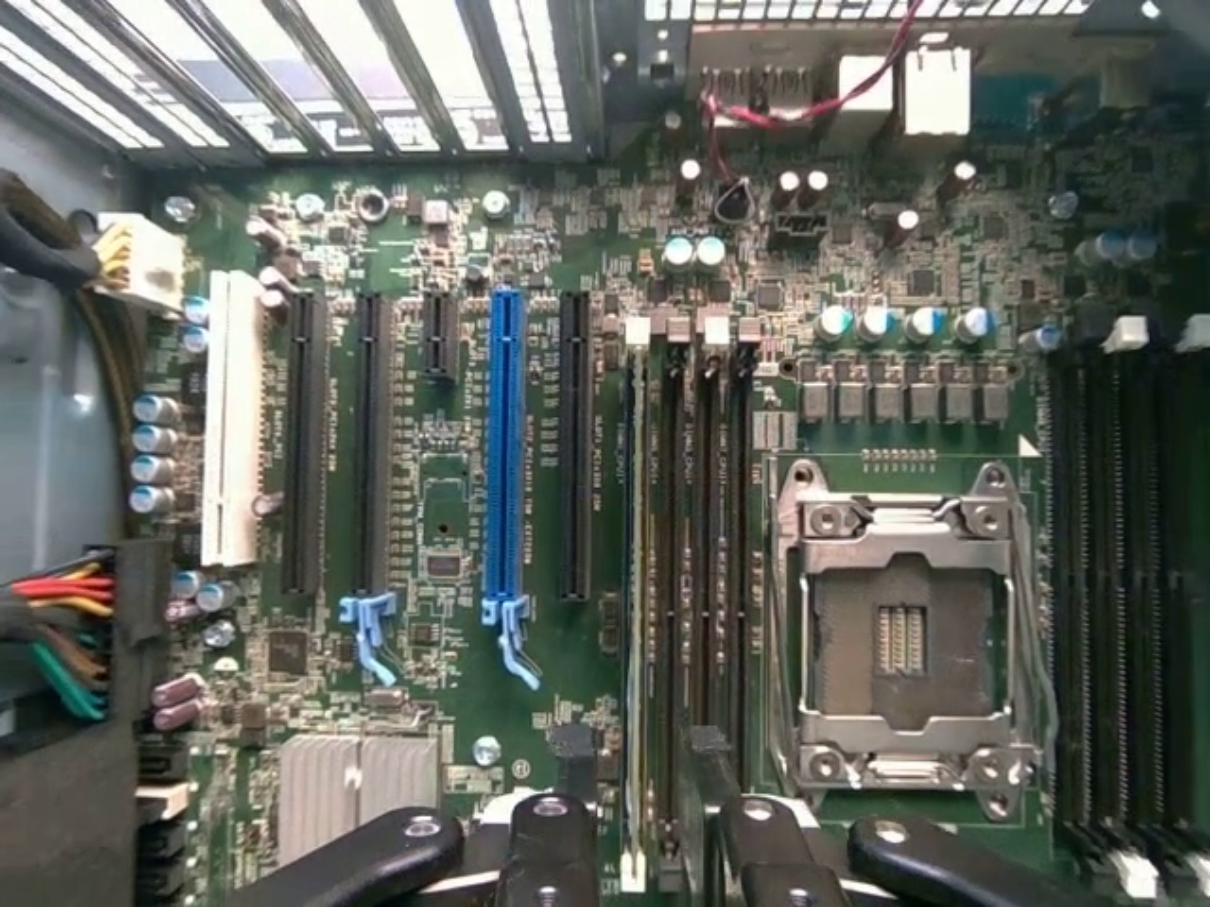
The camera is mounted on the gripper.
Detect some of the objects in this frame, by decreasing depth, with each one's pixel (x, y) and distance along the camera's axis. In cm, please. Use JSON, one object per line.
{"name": "black memory slot", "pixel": [668, 524], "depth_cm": 22.2}
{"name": "black memory slot", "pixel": [740, 460], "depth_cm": 22.2}
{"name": "black expansion slot", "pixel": [307, 316], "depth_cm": 22.1}
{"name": "green computer motherboard", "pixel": [880, 479], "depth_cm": 22.1}
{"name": "black expansion slot", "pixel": [373, 312], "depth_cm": 22.1}
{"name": "black expansion slot", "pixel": [575, 427], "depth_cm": 22.0}
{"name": "white expansion slot", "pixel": [235, 350], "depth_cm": 21.9}
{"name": "black expansion slot", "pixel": [441, 335], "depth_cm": 21.9}
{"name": "black memory slot", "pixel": [709, 669], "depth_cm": 21.9}
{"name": "black memory slot", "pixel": [1067, 427], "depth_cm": 21.7}
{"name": "black memory slot", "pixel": [636, 684], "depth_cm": 21.7}
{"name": "black memory slot", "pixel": [1105, 524], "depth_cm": 21.5}
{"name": "white power connector", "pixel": [142, 263], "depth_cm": 21.4}
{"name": "black memory slot", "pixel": [1144, 618], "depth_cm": 21.3}
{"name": "blue expansion slot", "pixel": [503, 603], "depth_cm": 21.2}
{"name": "multicolored cable bundle", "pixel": [65, 613], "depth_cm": 19.6}

